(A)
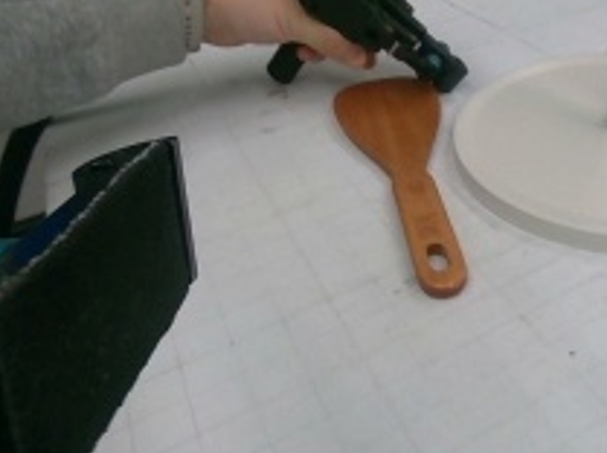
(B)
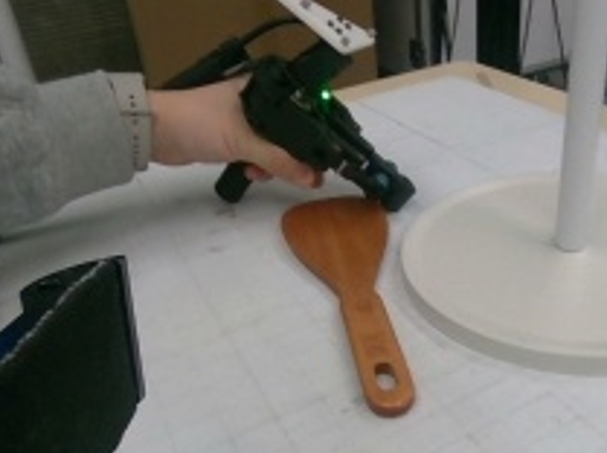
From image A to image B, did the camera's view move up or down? Up
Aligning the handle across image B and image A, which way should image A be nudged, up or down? Down
